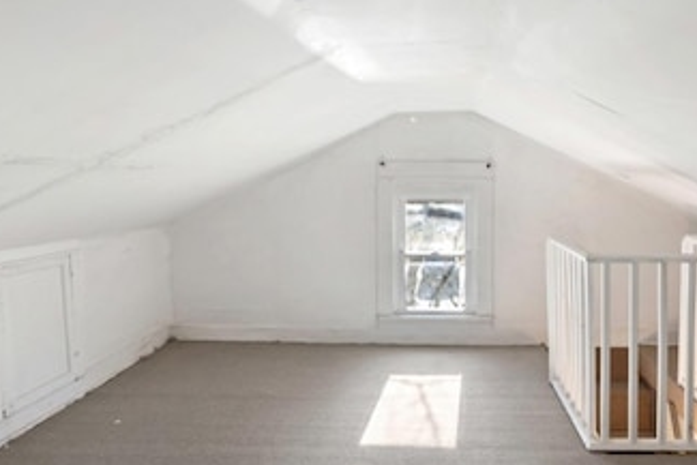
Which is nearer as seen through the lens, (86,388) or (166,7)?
(166,7)

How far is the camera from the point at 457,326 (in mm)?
5451

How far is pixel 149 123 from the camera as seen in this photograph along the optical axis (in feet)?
8.38

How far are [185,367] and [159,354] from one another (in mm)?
465

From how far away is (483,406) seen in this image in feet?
13.2

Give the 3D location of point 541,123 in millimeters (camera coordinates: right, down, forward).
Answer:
(1086, -614, 4020)

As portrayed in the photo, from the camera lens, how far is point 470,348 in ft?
17.6

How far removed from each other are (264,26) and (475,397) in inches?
110

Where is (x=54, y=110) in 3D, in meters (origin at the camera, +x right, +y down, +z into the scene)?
(-0.75, -0.32, 2.00)

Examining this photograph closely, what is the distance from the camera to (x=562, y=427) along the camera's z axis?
364cm

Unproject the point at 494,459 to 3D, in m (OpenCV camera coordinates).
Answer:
(0.65, 1.00, 3.27)

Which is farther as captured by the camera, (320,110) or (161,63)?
(320,110)

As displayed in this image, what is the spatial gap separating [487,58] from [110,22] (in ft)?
5.09

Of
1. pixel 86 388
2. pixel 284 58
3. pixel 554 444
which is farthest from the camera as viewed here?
pixel 86 388

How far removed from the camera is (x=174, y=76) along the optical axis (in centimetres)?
216

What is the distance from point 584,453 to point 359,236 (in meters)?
2.67

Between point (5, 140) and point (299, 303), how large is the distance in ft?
12.3

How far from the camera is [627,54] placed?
179 cm

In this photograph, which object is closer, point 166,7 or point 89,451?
point 166,7

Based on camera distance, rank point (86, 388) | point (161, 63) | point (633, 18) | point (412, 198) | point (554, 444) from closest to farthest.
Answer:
1. point (633, 18)
2. point (161, 63)
3. point (554, 444)
4. point (86, 388)
5. point (412, 198)

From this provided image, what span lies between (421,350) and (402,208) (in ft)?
3.46

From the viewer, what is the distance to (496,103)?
13.4ft

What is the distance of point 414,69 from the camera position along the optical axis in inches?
119
